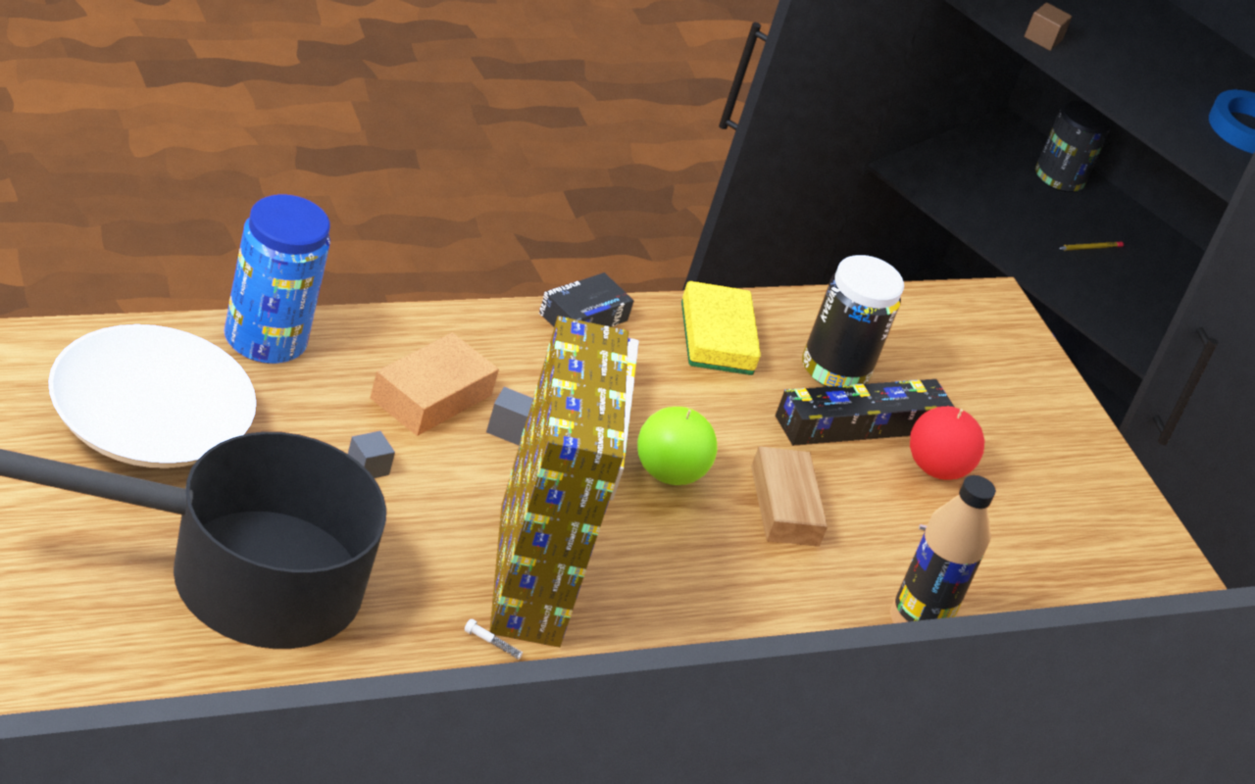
If you stretched a string from the cube @ (373, 453) straight to the box @ (433, 383), how long would it be?
=> Best guess: 0.12 meters.
Determine the distance from the jar @ (277, 278) to the bowl @ (150, 394).
=> Roughly 0.16 meters.
From this vantage point, how far off is the cube @ (373, 453)?
=> About 2.40 meters.
What is the distance between the spot at pixel (584, 554) and the spot at pixel (520, 496), measured point to point?
=> About 0.09 meters.
Tell me how far into the scene the bowl @ (150, 394) sits, measured from the camera.
=> Looks like 2.43 meters.
Estimate the true distance between the spot at pixel (817, 429) and the spot at pixel (413, 295).
=> It comes to 1.19 meters.
